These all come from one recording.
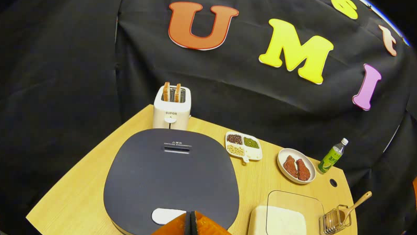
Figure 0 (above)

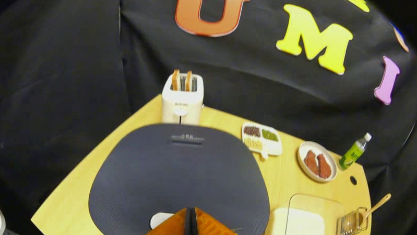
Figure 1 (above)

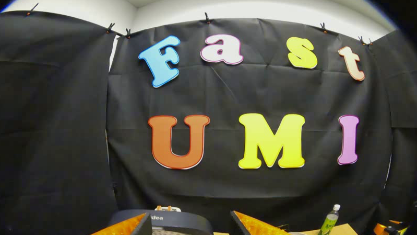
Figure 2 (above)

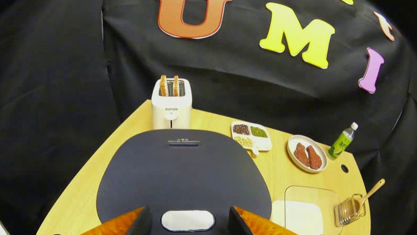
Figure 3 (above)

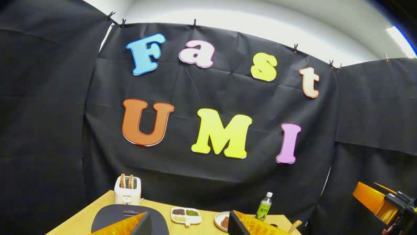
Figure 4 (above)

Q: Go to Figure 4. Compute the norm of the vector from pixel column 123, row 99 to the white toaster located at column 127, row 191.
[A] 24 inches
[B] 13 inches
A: A
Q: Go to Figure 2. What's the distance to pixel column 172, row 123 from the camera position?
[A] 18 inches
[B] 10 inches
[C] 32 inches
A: C
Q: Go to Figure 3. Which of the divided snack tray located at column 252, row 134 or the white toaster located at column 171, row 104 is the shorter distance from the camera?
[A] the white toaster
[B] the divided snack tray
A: A
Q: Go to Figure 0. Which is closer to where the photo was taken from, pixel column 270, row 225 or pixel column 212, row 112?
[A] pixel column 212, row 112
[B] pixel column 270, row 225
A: B
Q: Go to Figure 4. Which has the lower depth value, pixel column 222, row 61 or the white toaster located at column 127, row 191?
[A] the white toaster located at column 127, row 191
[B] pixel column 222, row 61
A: A
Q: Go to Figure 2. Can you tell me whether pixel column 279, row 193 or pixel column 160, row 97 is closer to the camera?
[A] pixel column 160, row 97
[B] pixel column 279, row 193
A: B
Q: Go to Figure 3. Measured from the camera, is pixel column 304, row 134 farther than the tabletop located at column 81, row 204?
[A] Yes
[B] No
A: A
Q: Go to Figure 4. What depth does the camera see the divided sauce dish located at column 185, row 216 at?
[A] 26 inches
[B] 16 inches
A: A
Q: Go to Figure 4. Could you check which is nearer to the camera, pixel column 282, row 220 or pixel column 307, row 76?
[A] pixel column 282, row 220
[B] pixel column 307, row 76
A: A
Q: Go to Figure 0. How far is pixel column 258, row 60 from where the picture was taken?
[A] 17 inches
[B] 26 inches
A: B
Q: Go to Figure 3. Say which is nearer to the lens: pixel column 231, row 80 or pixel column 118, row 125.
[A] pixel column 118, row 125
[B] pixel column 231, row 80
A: B
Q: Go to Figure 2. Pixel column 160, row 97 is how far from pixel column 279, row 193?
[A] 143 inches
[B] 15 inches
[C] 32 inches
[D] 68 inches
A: C
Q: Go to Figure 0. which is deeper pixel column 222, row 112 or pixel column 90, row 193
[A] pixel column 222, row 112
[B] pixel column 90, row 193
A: A
